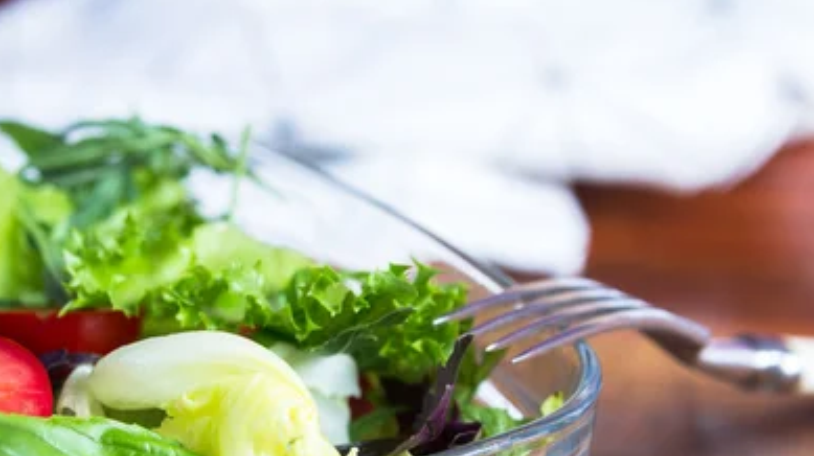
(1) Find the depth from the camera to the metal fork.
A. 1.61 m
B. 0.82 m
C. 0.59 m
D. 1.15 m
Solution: C.
